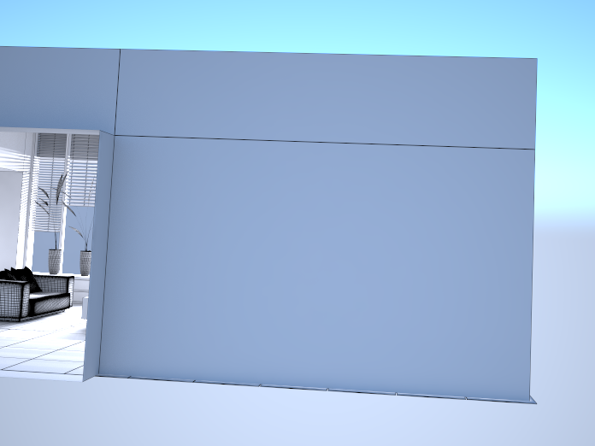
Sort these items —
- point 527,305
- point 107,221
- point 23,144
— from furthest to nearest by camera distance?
point 23,144 → point 107,221 → point 527,305

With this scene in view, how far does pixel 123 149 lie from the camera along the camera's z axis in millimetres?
7148

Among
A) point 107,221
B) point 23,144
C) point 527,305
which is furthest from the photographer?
point 23,144

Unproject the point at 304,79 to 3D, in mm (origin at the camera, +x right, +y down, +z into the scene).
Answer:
(67, -1339, 6942)

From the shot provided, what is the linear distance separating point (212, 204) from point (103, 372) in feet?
6.02

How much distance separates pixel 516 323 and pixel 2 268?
989cm

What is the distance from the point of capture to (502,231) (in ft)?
22.0

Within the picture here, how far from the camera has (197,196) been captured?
705cm

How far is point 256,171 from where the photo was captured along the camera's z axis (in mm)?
6985

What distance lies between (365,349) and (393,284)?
0.64 meters

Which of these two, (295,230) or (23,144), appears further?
(23,144)

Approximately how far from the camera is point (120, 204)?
7.14m

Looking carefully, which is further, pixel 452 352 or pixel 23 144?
pixel 23 144

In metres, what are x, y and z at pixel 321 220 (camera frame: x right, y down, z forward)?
(0.22, -0.02, 6.90)

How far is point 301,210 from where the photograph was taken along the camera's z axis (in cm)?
693

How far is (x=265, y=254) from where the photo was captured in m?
6.96

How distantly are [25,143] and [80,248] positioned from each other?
1244 cm

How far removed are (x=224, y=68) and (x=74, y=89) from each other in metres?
1.46

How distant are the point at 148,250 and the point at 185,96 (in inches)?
58.6

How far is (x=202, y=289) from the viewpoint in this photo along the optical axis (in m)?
7.03

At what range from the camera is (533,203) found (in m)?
6.67

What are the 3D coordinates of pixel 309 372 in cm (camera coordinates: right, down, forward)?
(11, 134, 690)
